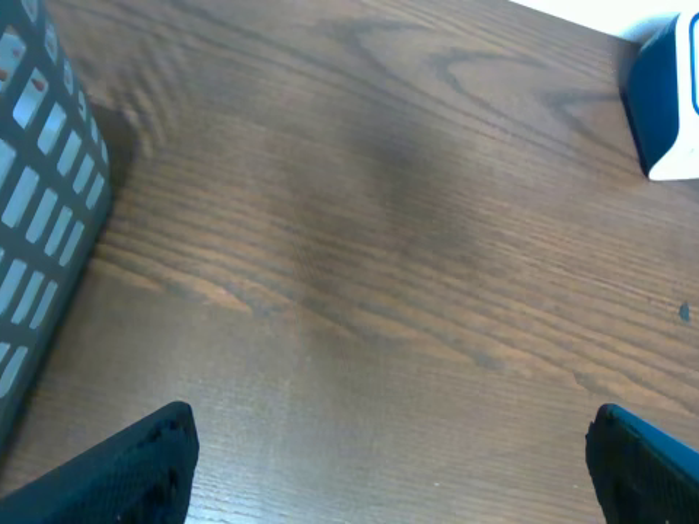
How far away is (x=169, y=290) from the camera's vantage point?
0.331 m

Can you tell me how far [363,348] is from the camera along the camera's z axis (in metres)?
0.333

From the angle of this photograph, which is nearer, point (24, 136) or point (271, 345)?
point (24, 136)

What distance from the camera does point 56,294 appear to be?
279 mm

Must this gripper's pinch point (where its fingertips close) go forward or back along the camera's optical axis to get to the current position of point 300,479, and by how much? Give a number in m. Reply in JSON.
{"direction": "forward", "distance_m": 0.209}

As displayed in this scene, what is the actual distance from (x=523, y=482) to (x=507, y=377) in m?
0.071

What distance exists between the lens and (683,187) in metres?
0.407

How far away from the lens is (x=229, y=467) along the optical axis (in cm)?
30.2

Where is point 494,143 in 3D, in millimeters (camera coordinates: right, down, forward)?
(125, -102, 397)

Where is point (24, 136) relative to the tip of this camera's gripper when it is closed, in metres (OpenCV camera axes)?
(-0.142, -0.086, 0.113)

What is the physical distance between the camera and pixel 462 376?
33.5cm

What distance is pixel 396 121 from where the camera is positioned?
0.392 m

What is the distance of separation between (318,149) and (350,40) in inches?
4.45

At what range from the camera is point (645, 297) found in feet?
1.212

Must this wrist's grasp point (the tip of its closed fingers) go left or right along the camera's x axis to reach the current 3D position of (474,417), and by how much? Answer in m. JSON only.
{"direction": "right", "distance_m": 0.081}

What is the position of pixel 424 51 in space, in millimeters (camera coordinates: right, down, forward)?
(68, -188, 417)

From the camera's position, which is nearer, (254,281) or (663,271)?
(254,281)

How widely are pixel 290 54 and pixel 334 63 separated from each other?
0.037 meters

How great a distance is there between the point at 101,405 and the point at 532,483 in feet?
0.945

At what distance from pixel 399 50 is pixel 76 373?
0.351 meters

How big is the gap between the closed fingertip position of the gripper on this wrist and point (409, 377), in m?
0.243

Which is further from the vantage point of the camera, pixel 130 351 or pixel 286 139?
pixel 286 139

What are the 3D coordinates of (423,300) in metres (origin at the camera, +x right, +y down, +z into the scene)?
(0.055, 0.028, 0.348)

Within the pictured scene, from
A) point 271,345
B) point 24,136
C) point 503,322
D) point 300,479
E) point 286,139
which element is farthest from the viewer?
point 286,139

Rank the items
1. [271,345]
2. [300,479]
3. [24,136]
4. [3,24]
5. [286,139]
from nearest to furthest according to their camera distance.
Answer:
[3,24] → [24,136] → [300,479] → [271,345] → [286,139]

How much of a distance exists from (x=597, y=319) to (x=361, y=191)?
212 millimetres

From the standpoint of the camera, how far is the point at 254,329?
32.9 cm
